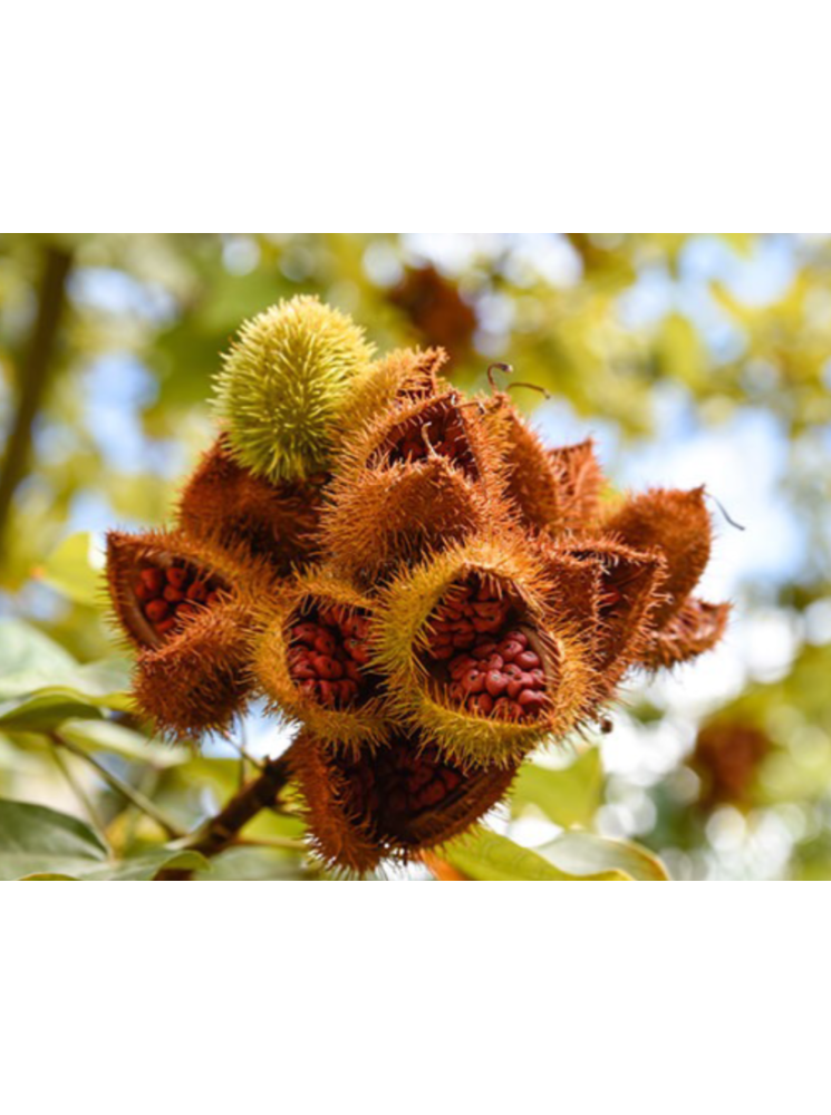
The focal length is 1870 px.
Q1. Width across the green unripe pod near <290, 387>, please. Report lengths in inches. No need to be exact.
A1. Around 1 inch, I'd say.

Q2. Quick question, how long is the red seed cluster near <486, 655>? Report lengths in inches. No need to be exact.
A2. close to 1 inch

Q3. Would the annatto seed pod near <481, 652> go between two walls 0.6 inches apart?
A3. No.

